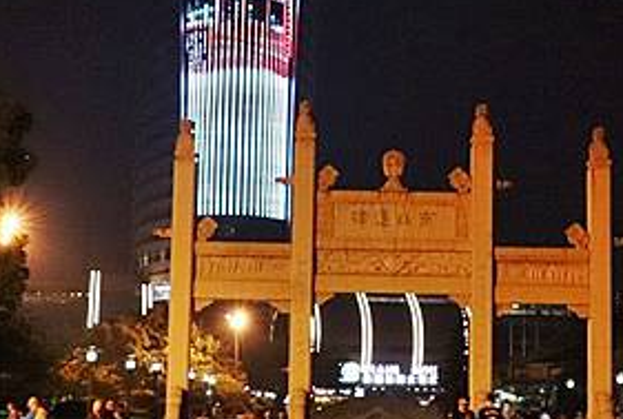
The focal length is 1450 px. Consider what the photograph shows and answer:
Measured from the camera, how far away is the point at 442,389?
2457 inches

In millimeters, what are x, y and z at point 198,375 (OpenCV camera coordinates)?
(-4138, 6108, 54265)

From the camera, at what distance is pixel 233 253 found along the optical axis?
97.6 feet

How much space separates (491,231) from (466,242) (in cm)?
54

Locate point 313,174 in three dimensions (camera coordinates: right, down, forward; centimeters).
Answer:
(5, -72, 2955)

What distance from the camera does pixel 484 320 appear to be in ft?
95.4

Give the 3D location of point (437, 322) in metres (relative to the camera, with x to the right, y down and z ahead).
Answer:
(4.83, 4.31, 55.47)

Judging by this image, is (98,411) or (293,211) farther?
(293,211)

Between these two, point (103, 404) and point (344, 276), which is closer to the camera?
point (103, 404)

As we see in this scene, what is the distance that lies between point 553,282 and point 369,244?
3.85 m

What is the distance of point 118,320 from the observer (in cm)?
6109

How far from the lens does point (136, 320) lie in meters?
61.0

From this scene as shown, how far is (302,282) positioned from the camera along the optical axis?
29162 millimetres

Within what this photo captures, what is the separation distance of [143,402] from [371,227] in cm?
1927

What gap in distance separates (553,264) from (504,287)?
114 cm

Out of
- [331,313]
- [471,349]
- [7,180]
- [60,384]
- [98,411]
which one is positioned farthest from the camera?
[331,313]

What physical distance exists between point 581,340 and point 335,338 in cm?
1073

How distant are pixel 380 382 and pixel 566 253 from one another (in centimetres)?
1971

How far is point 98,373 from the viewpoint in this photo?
1917 inches

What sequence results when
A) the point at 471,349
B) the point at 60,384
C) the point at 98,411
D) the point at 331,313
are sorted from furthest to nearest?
the point at 331,313, the point at 60,384, the point at 471,349, the point at 98,411

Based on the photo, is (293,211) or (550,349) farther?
(550,349)

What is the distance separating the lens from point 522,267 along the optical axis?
29518 millimetres

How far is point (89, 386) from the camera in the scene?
4754cm
